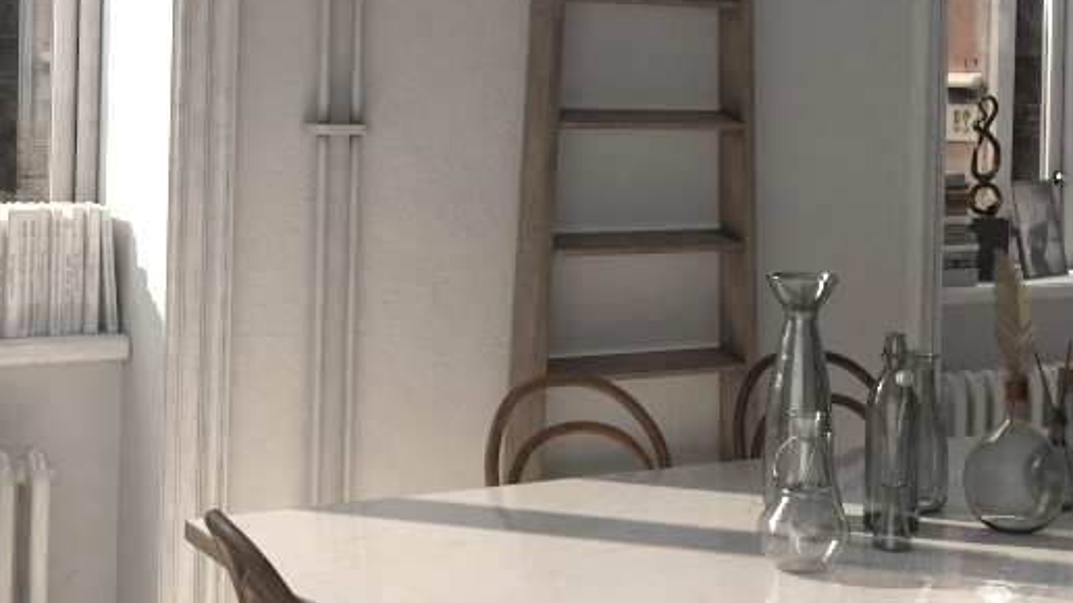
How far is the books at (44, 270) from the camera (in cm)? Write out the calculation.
Edge pixels: (50, 203), (44, 334)
Physical size: about 25.7 cm
Size in the image = sqrt((50 - 44)^2 + (334 - 203)^2) = 131 px
Focal length: about 1840 px
Distance = focal length * physical size / size in the image = 1840 * 25.7 / 131 = 361.0 cm
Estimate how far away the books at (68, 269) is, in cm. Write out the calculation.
Edge pixels: (68, 204), (67, 334)
Physical size: about 25.8 cm
Size in the image = sqrt((68 - 67)^2 + (334 - 204)^2) = 130 px
Distance = focal length * physical size / size in the image = 1840 * 25.8 / 130 = 365.2 cm
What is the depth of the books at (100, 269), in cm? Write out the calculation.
Edge pixels: (96, 204), (98, 332)
Physical size: about 25.4 cm
Size in the image = sqrt((98 - 96)^2 + (332 - 204)^2) = 128 px
Distance = focal length * physical size / size in the image = 1840 * 25.4 / 128 = 365.1 cm
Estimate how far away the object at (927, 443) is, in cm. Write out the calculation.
Edge pixels: (925, 351), (935, 514)
Physical size: about 26.4 cm
Size in the image = sqrt((935 - 925)^2 + (514 - 351)^2) = 163 px
Distance = focal length * physical size / size in the image = 1840 * 26.4 / 163 = 298.0 cm
